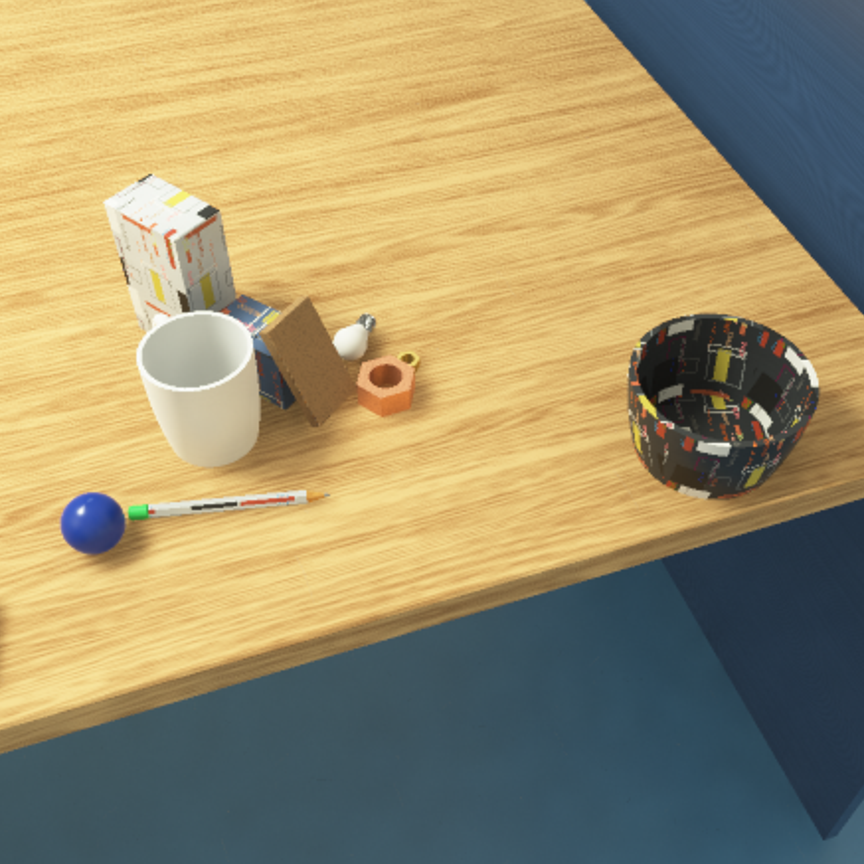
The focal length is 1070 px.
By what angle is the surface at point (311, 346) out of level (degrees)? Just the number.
63

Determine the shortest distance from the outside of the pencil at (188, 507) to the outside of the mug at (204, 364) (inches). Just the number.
1.2

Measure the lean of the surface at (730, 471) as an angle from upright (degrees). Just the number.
9

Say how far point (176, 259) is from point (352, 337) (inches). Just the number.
5.5

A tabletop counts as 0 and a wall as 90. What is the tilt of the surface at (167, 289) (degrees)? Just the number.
90

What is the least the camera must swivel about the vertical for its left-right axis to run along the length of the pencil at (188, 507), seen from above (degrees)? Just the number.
6

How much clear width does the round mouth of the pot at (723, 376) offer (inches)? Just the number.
4.5

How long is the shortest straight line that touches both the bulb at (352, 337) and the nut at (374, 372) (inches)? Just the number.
0.7

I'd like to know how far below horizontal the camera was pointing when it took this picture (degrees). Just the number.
48

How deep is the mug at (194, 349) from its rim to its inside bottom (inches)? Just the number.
3.0

